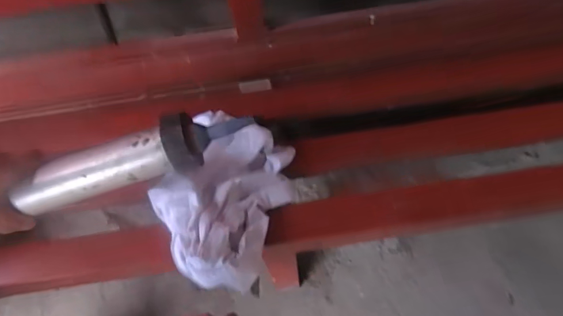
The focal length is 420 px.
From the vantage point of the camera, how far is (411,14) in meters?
0.662

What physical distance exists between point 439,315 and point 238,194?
587 mm

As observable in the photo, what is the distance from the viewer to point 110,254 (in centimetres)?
57.3

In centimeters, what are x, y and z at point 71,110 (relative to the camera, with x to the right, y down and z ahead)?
(-32.8, -7.4, 65.5)

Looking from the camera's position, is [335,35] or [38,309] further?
[38,309]

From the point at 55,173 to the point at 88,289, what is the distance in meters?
0.536

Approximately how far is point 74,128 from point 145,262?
0.838 feet

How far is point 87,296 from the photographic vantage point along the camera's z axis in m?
0.905

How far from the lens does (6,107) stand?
64.2 centimetres

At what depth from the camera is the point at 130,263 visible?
57.7 cm

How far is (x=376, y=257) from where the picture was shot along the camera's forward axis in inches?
35.69

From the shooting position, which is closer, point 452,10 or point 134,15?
point 452,10

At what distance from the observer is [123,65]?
0.636m

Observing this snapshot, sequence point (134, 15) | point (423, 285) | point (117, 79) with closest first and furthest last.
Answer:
1. point (117, 79)
2. point (134, 15)
3. point (423, 285)

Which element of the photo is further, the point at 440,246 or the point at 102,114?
the point at 440,246

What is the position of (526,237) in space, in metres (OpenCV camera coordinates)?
(0.506, 0.164, 0.864)

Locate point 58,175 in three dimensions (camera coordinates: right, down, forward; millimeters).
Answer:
(-252, 20, 475)

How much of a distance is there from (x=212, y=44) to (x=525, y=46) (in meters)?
0.491

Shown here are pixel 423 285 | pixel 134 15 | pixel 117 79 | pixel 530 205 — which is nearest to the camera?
pixel 530 205

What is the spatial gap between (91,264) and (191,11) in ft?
1.506

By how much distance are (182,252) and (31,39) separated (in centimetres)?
54.9

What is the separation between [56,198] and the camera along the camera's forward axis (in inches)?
18.85

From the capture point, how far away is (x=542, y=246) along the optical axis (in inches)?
33.66
